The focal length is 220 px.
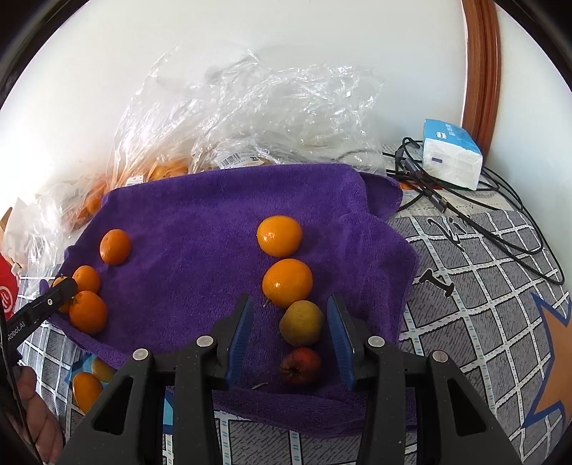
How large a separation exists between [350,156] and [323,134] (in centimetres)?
5.1

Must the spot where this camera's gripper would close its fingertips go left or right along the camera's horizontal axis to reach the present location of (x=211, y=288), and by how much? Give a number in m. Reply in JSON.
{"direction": "left", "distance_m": 0.062}

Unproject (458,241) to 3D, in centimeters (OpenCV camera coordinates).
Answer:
(16.4, -0.2, 16.9)

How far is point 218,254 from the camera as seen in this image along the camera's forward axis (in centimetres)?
18.4

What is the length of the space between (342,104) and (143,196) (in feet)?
0.93

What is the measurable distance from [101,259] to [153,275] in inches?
4.06

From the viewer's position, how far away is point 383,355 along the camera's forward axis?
0.07 meters

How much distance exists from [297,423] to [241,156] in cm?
25.9

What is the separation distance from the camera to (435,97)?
0.28 metres

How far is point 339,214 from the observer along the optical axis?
0.18 meters

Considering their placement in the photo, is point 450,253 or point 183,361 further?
point 450,253

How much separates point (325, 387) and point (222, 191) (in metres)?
0.21

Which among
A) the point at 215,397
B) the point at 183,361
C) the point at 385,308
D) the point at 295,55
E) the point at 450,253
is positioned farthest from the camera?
the point at 295,55

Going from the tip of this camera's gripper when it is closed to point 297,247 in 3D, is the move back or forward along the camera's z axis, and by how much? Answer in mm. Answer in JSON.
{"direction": "forward", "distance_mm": 37}

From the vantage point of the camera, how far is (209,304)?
152mm

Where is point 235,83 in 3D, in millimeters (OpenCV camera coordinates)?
(-79, -233, 251)

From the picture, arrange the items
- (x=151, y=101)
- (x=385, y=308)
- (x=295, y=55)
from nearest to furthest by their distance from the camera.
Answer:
(x=385, y=308) → (x=151, y=101) → (x=295, y=55)

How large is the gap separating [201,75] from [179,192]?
20.2 centimetres

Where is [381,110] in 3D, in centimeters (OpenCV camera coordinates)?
(16.0, -23.3, 31.2)

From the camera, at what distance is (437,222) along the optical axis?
18.5 centimetres

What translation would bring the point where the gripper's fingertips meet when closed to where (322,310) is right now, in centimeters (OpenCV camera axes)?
(2.0, 0.8, 1.2)

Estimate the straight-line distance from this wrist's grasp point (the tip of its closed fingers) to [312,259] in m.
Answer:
0.05

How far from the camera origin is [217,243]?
19.3cm

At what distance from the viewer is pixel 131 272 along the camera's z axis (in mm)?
180

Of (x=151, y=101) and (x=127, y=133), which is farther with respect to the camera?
(x=127, y=133)

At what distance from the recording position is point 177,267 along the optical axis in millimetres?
179

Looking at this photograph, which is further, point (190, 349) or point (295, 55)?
point (295, 55)
